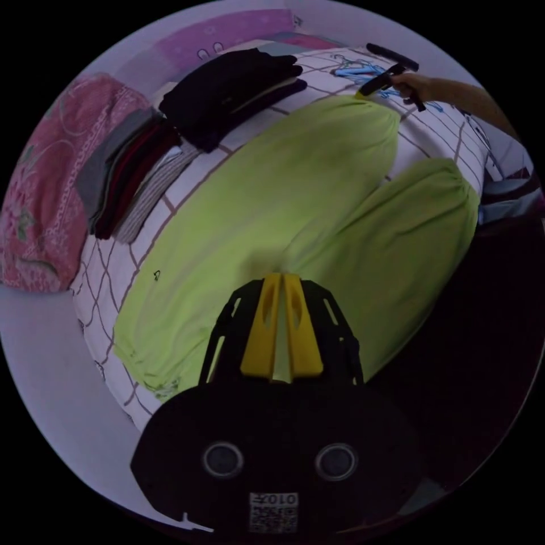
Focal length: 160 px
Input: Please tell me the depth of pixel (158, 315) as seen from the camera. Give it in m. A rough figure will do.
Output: About 0.30 m.
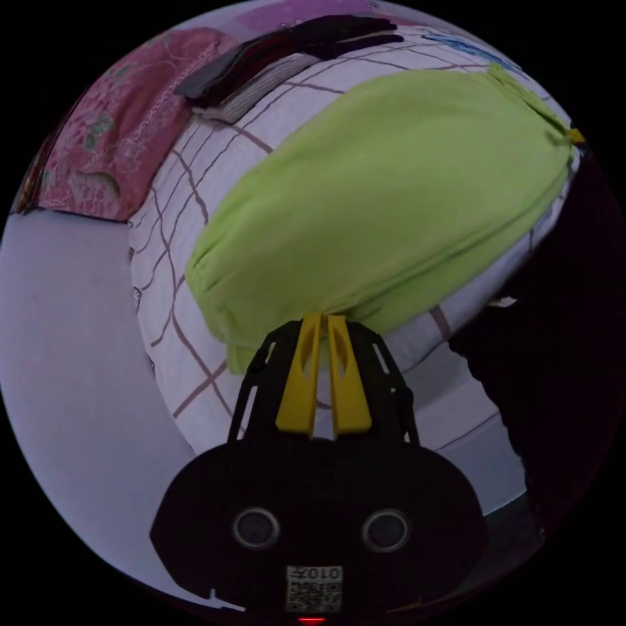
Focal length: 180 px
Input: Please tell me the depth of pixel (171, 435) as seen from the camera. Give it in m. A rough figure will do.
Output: About 0.34 m.
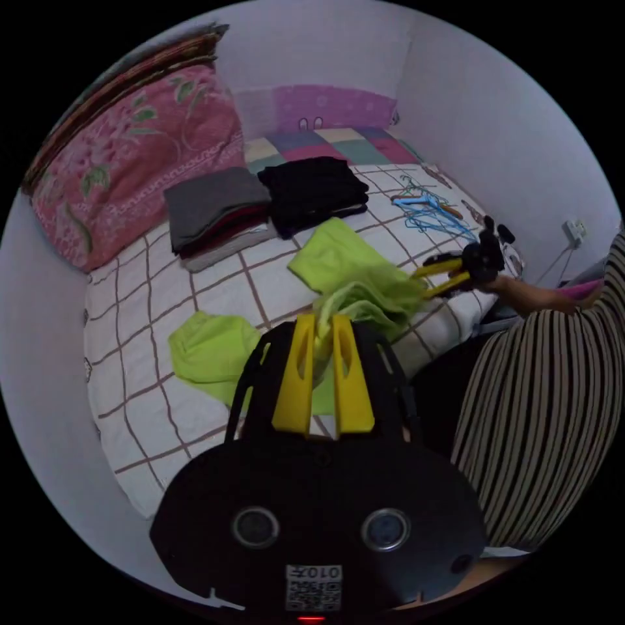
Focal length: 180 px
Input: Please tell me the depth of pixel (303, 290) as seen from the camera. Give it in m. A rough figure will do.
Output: About 0.51 m.
